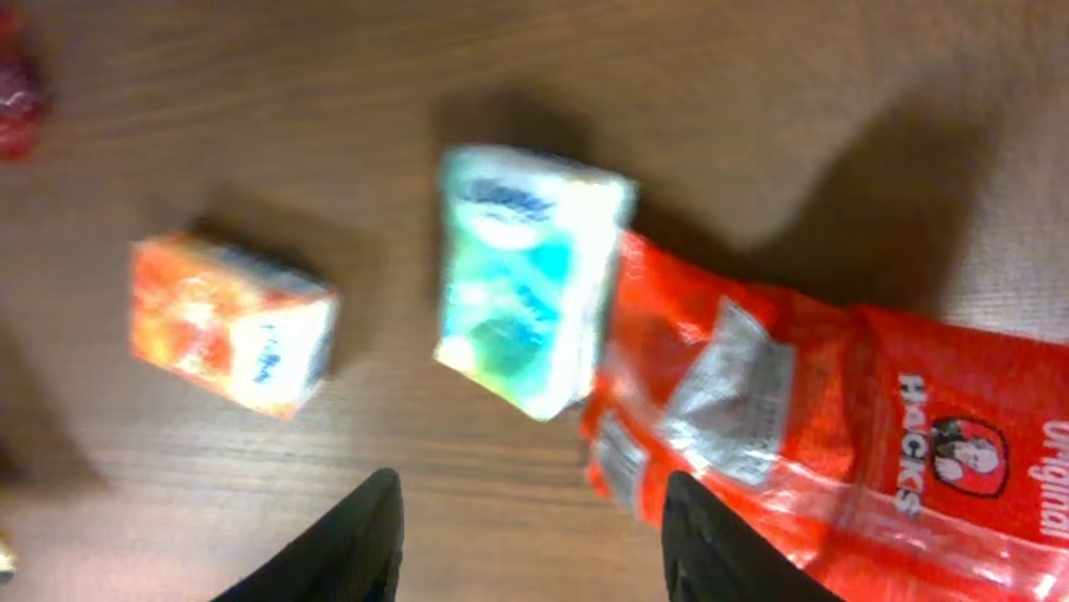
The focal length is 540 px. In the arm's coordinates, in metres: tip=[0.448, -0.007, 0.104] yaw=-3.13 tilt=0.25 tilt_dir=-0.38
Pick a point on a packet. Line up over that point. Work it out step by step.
Packet: at (506, 311)
Spot straight below the gripper: (602, 295)
Gap right in the image ~ -0.025 m
Gap up in the image ~ 0.006 m, ignoring height (the point only appears below the landing spot because of the viewpoint)
Image right, in the arm's axes = (cos(yaw), sin(yaw)) = (cos(-3.13), sin(-3.13)) = (-1.000, -0.012)
Image up, in the arm's axes = (-sin(yaw), cos(yaw)) = (0.012, -1.000)
Move = gap right * image right + gap up * image up = -0.025 * (-1.000, -0.012) + 0.006 * (0.012, -1.000) = (0.025, -0.006) m
New position = tip + move = (0.448, -0.007) + (0.025, -0.006) = (0.473, -0.013) m
Length of the move = sqrt(0.025**2 + (-0.006)**2) = 0.026 m
Already lined up (within 0.02 m)? 0.026 >= 0.02, so no
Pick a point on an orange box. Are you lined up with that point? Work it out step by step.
Orange box: at (231, 316)
Spot straight below the gripper: (602, 295)
Gap right in the image ~ -0.137 m
Gap up in the image ~ -0.010 m
Image right, in the arm's axes = (cos(yaw), sin(yaw)) = (cos(-3.13), sin(-3.13)) = (-1.000, -0.012)
Image up, in the arm's axes = (-sin(yaw), cos(yaw)) = (0.012, -1.000)
Move = gap right * image right + gap up * image up = -0.137 * (-1.000, -0.012) + (-0.010) * (0.012, -1.000) = (0.137, 0.012) m
New position = tip + move = (0.448, -0.007) + (0.137, 0.012) = (0.585, 0.005) m
Length of the move = sqrt(0.137**2 + 0.012**2) = 0.138 m
Lined up (within 0.02 m)? 0.138 >= 0.02, so no
